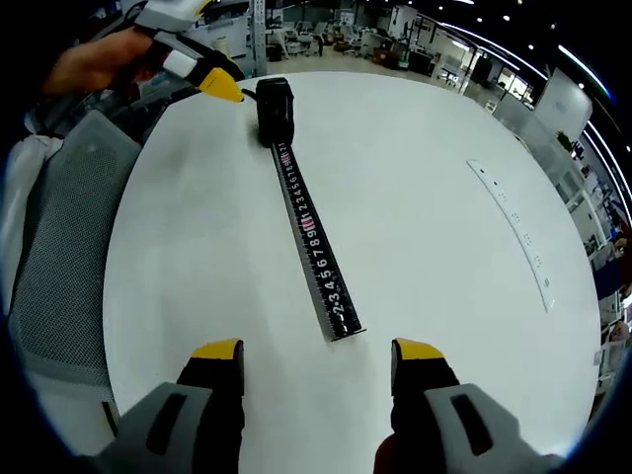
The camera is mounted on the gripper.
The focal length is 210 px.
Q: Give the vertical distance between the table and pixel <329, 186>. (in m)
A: 0.000
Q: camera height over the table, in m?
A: 0.167
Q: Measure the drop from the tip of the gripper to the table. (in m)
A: 0.028
